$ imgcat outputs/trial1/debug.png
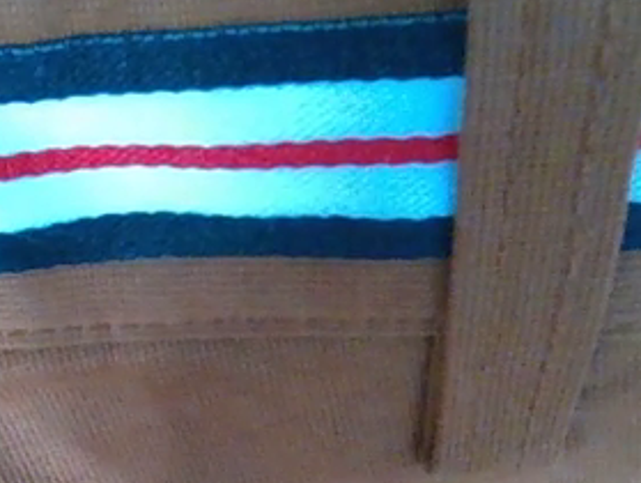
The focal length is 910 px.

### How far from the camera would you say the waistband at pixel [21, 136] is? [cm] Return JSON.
{"value_cm": 7.4}

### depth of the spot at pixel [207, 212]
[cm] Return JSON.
{"value_cm": 7.9}

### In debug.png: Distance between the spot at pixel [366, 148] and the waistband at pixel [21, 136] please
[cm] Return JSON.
{"value_cm": 2.9}

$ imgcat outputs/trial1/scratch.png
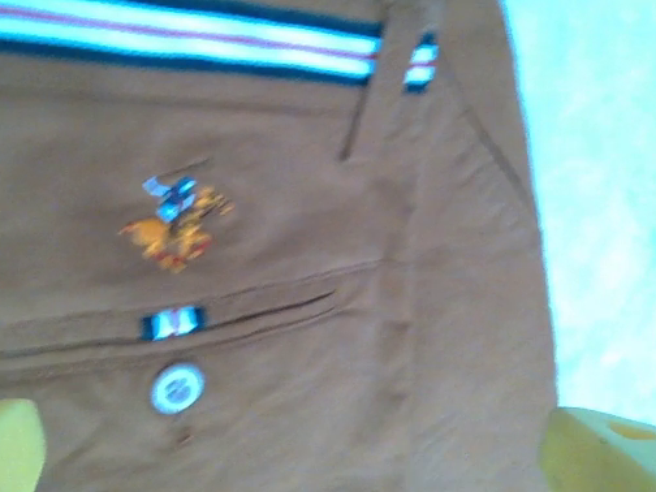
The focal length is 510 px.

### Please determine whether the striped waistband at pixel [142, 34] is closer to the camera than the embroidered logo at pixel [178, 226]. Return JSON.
{"value": true}

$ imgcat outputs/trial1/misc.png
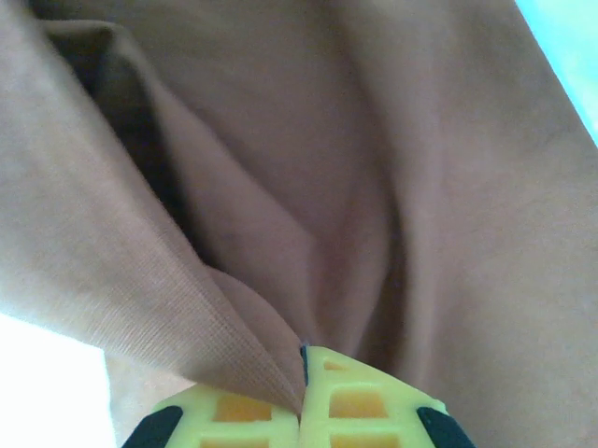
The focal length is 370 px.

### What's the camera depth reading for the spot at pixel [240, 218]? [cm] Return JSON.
{"value_cm": 14.1}

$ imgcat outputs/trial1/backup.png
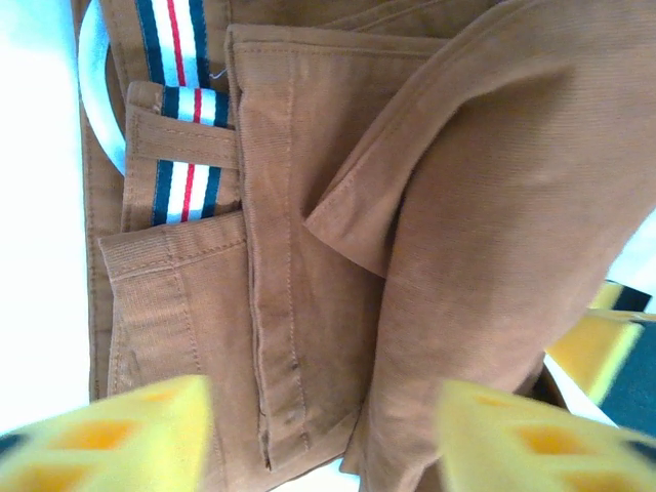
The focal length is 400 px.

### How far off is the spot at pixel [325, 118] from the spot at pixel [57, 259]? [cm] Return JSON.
{"value_cm": 11.6}

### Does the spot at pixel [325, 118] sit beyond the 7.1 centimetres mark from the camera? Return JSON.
{"value": true}

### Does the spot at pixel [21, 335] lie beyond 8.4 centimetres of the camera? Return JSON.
{"value": true}

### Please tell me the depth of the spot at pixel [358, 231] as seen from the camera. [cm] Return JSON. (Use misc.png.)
{"value_cm": 15.1}

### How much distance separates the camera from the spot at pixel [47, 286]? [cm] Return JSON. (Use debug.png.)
{"value_cm": 8.0}

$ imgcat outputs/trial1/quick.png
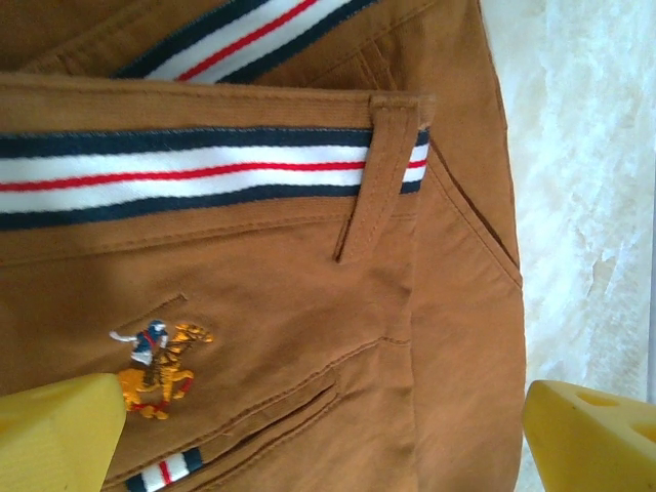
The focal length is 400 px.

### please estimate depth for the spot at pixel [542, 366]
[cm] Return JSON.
{"value_cm": 30.4}

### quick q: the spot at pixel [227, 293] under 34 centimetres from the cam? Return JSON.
{"value": true}

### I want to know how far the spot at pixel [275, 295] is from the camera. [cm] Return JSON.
{"value_cm": 14.9}

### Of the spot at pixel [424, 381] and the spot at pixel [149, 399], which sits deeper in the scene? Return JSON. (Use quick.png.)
{"value": "spot at pixel [424, 381]"}

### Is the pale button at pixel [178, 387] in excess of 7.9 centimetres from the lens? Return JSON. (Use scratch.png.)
{"value": true}

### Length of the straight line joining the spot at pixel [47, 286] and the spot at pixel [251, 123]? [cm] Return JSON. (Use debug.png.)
{"value_cm": 2.4}

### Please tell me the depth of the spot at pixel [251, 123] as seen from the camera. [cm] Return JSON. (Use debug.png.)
{"value_cm": 7.6}

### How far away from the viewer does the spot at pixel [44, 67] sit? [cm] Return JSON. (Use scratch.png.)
{"value_cm": 12.2}

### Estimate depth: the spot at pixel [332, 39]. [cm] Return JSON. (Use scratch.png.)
{"value_cm": 15.5}

